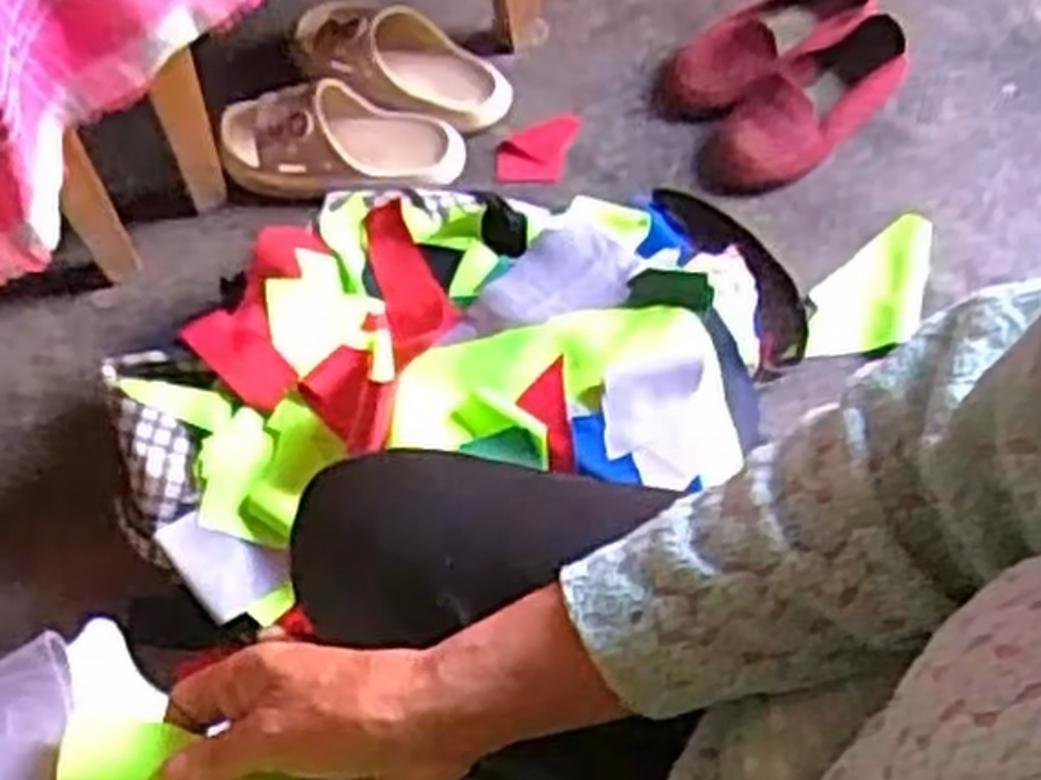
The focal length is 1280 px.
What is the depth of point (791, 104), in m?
1.155
